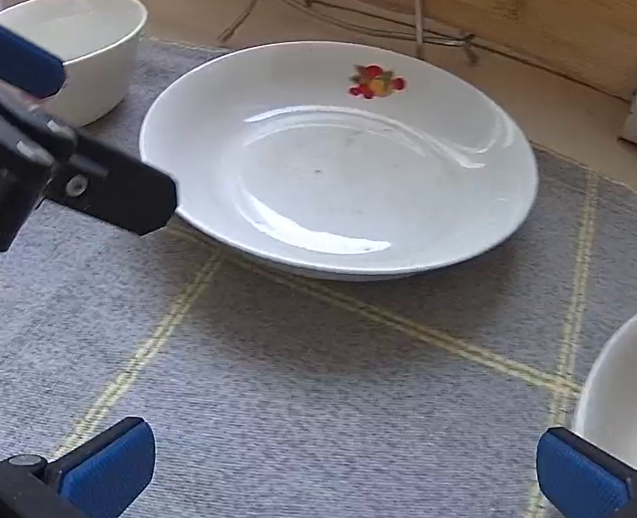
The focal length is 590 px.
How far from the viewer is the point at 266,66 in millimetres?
311

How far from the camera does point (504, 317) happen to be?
0.23 m

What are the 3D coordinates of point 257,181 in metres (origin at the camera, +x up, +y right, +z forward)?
(0.036, -0.028, 0.271)

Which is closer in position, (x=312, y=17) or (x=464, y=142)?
(x=464, y=142)

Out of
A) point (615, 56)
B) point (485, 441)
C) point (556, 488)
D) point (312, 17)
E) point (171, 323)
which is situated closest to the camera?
point (556, 488)

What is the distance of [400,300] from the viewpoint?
23.4cm

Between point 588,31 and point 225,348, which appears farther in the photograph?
point 588,31

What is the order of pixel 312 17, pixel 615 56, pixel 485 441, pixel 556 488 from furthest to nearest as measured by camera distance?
pixel 312 17 > pixel 615 56 > pixel 485 441 > pixel 556 488

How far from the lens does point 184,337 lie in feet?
0.70

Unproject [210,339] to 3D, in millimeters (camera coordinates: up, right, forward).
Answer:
(-29, -40, 214)

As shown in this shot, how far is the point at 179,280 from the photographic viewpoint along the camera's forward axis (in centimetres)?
23.2

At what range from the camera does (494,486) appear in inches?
7.11

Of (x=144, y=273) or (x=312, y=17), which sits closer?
(x=144, y=273)

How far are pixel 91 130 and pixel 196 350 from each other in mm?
154

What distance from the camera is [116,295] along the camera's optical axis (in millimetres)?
224

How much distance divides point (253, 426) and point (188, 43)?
0.933 ft

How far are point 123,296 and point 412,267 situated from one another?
0.11 meters

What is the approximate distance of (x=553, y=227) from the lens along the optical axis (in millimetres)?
275

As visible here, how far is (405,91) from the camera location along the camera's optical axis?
317 mm

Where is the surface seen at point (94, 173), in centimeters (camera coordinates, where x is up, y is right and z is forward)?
(2.0, -5.2, 13.0)

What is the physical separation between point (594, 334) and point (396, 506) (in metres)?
0.12

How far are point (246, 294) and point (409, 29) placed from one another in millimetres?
277

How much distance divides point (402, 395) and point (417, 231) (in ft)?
0.26
